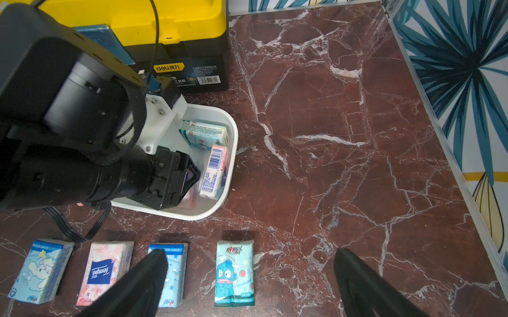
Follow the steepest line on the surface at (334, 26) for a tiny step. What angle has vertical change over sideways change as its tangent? 0°
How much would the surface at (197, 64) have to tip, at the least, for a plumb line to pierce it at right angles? 87°
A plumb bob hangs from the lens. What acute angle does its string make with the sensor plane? 71°
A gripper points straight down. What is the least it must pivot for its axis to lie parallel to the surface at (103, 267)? 87°
